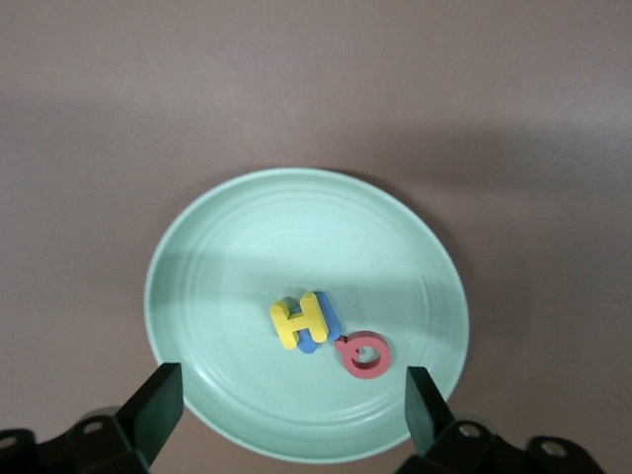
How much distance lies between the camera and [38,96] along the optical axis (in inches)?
9.45

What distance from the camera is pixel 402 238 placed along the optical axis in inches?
8.76

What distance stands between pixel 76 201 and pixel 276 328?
0.160 meters

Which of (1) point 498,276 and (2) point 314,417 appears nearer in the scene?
(1) point 498,276

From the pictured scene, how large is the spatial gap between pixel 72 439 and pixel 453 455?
9.8 centimetres

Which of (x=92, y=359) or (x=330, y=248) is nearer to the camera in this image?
(x=330, y=248)

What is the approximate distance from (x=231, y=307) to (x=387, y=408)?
0.125 metres

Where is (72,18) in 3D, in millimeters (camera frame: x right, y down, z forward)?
(-146, -132, 224)

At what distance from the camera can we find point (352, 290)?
0.245 metres

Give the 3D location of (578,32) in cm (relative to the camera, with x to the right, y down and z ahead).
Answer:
(13.3, -10.7, 19.5)

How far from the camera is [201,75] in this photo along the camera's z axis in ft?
0.735

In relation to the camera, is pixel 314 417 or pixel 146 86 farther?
pixel 314 417

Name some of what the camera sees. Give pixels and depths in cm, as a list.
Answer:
- green plate (197, 257): 24.5 cm

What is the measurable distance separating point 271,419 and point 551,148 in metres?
0.249

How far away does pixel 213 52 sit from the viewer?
220mm

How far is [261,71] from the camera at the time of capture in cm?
21.9

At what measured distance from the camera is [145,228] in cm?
25.6

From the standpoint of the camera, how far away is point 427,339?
0.790 ft
